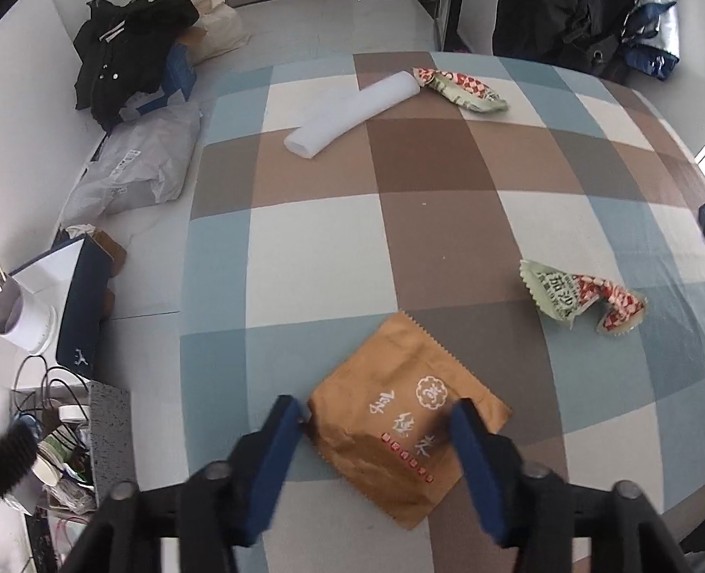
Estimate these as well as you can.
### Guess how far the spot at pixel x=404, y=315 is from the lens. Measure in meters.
0.133 meters from the camera.

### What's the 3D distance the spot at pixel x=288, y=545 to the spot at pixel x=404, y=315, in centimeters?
approx 10.2 centimeters

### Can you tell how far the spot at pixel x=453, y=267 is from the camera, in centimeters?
Around 14.3 centimeters.

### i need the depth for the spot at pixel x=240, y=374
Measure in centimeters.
Maybe 12.6 centimeters.

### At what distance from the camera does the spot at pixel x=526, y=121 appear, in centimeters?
Roughly 18.9 centimeters from the viewpoint.

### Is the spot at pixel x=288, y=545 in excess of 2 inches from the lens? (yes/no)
yes

